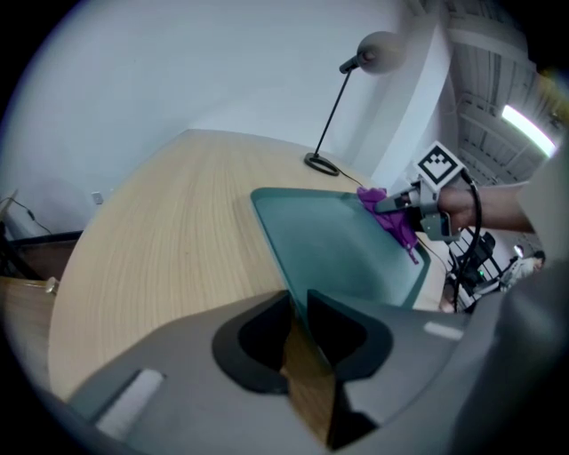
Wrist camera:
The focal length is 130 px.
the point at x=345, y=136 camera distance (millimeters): 869
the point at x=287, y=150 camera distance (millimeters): 550
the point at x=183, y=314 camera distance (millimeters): 78
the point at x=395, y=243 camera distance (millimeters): 222
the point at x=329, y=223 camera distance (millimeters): 198
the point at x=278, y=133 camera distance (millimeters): 724
